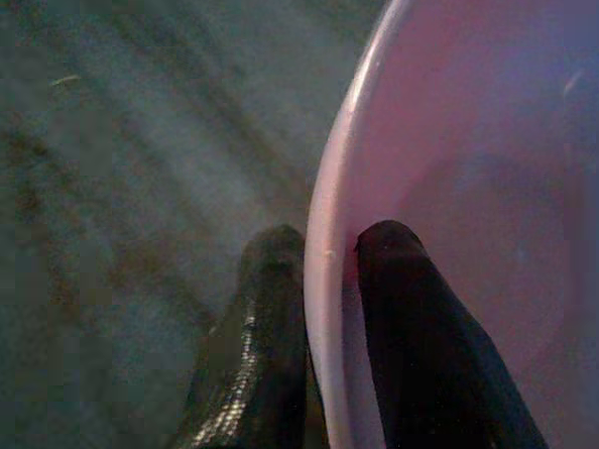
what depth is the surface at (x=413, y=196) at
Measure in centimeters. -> 11.1
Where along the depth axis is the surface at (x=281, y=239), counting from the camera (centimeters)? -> 8.7
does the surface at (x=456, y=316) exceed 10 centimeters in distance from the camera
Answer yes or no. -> no
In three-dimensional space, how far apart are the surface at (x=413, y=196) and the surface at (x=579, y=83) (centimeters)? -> 6.4
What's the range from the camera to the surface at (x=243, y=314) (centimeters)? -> 6.4
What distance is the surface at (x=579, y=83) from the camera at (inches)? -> 4.7
